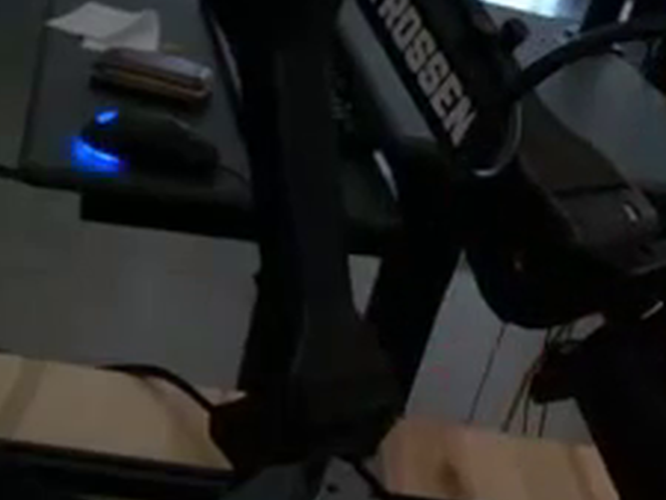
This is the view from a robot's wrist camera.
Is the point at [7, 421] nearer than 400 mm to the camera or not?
No.
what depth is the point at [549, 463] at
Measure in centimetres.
74.4 cm.
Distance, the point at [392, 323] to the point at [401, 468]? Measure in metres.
0.229 m.
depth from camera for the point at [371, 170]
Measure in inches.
38.0 in.
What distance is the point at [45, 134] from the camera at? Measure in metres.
0.919 m.
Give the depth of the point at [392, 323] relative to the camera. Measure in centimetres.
91.3 cm.
